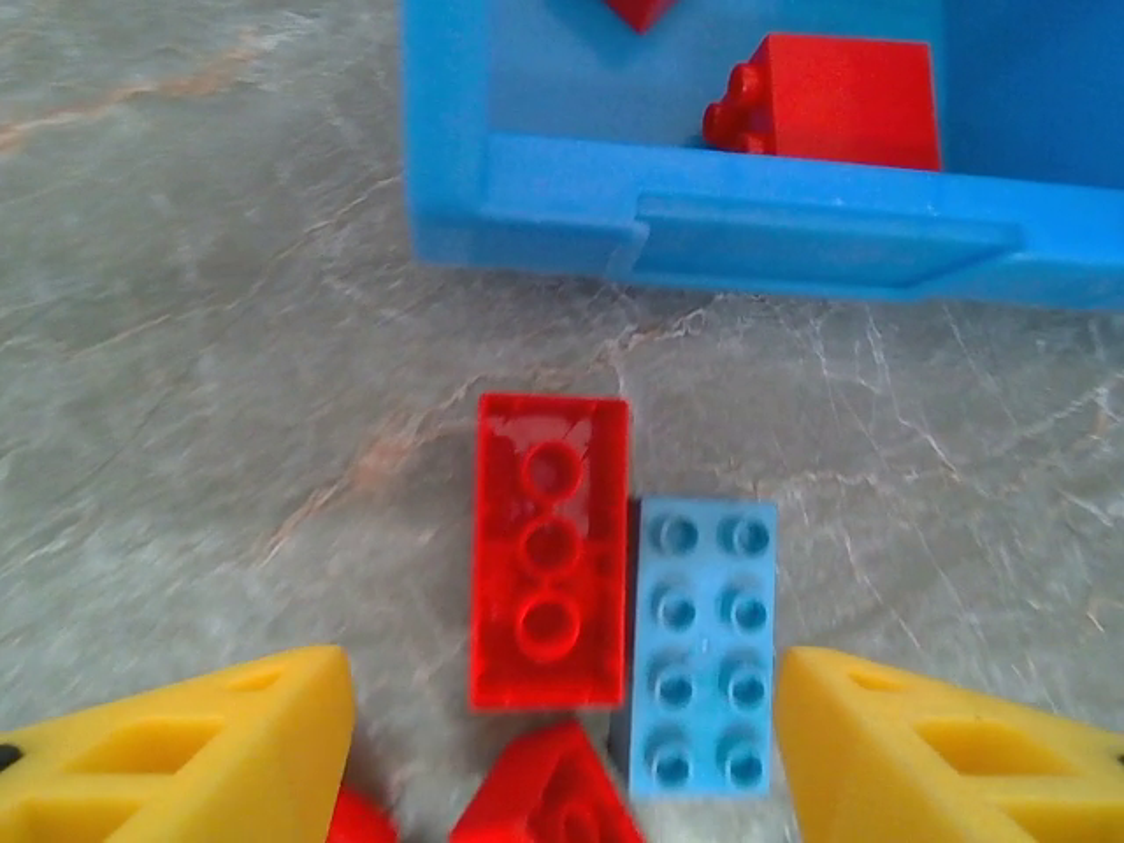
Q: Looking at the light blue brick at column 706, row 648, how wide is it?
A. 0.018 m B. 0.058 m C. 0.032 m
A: C.
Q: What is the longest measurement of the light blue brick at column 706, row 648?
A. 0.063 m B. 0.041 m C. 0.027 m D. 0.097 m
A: A.
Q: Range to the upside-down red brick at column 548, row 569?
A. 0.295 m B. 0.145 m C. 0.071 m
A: B.
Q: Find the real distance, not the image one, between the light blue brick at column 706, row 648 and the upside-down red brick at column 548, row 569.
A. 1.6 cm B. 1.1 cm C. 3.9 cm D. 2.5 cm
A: C.
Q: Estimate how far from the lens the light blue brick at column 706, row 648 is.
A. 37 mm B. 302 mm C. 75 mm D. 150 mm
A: D.
